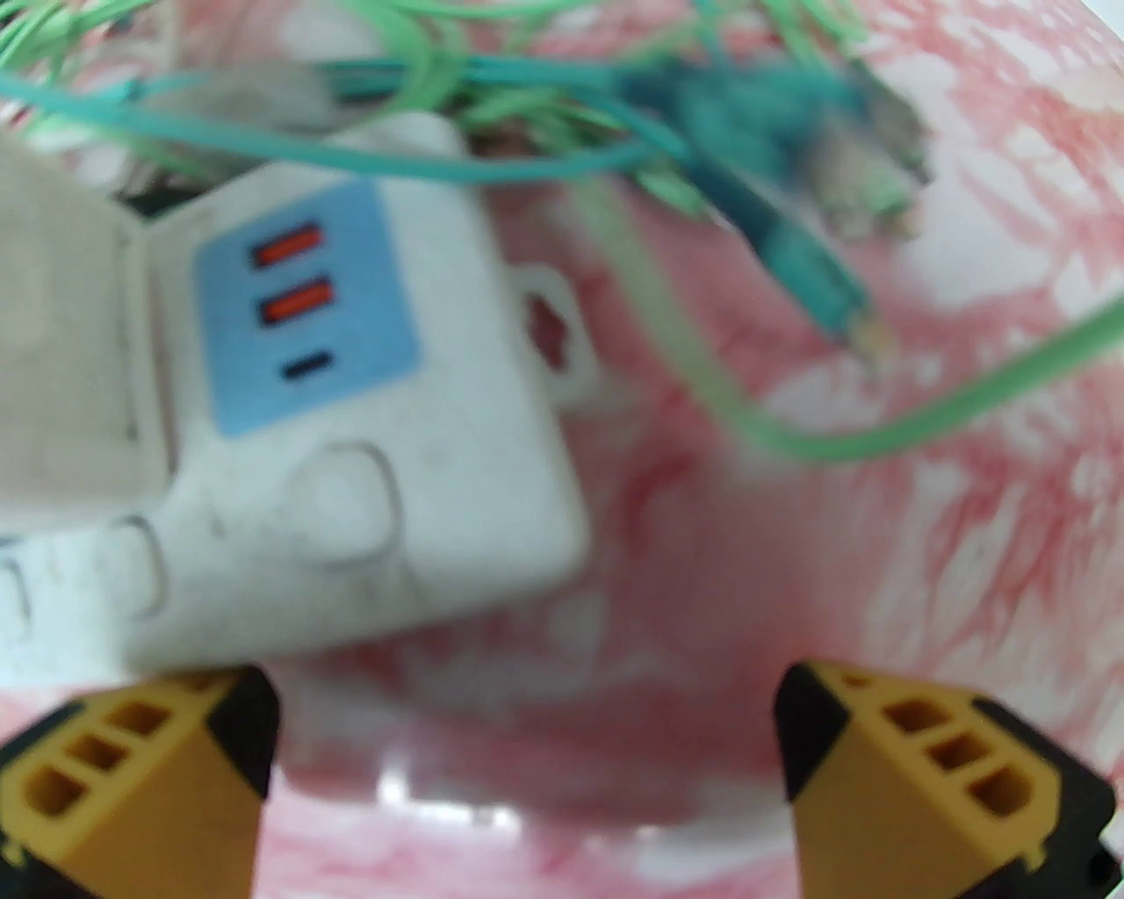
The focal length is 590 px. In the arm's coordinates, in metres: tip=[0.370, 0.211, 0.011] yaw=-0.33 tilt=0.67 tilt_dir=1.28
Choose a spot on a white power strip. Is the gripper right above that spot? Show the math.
White power strip: pixel (372, 476)
Going straight down, the gripper lands at: (541, 701)
Offset right in the picture ≈ -0.021 m
Offset up in the picture ≈ 0.038 m
Picture right, in the arm's axes = (cos(yaw), sin(yaw)) = (cos(-0.33), sin(-0.33)) = (0.946, -0.324)
Picture up, in the arm's axes = (-sin(yaw), cos(yaw)) = (0.324, 0.946)
Move = offset right × picture right + offset up × picture up = -0.021 × (0.946, -0.324) + 0.038 × (0.324, 0.946) = (-0.008, 0.043) m
Target = tip + move = (0.370, 0.211) + (-0.008, 0.043) = (0.362, 0.254) m
Length of the move = √((-0.008)² + 0.043²) = 0.044 m
Lined up (within 0.02 m)? 0.044 ≥ 0.02, so no
